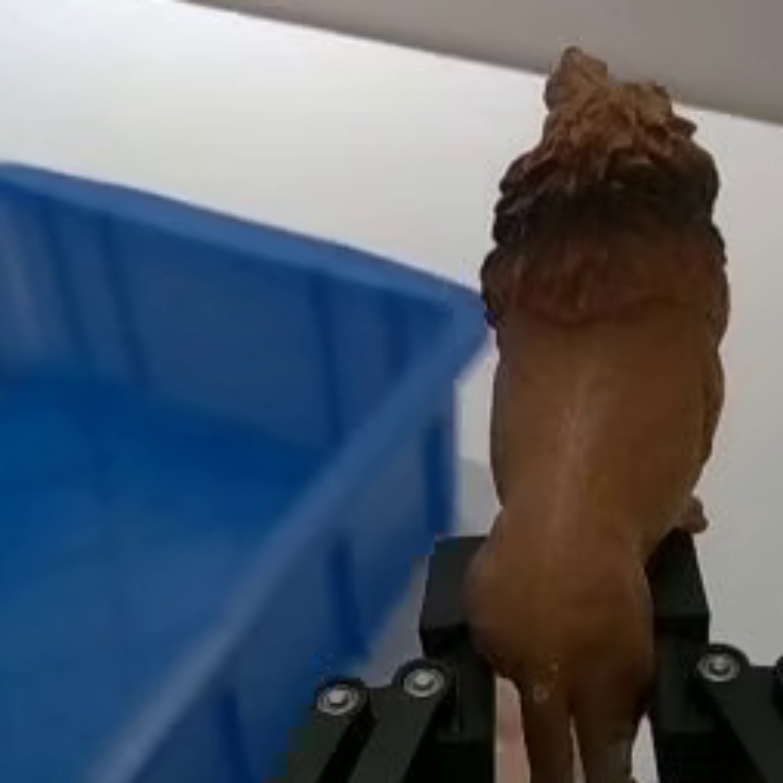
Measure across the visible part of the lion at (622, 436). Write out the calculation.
Physical span: about 3.0 cm
Endpoints: (491, 432), (713, 440)
Span in pixels = sqrt((713 - 491)^2 + (440 - 432)^2) = 222 px
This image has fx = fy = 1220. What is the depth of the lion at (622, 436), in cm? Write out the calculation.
Distance = focal length * physical span / span in pixels = 1220 * 3.0 / 222 = 16.5 cm
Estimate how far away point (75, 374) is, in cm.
39.4
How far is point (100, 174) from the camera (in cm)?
50.9
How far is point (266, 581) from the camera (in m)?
0.24
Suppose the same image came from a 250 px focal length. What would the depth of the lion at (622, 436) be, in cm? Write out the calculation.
Distance = focal length * physical span / span in pixels = 250 * 3.0 / 222 = 3.4 cm
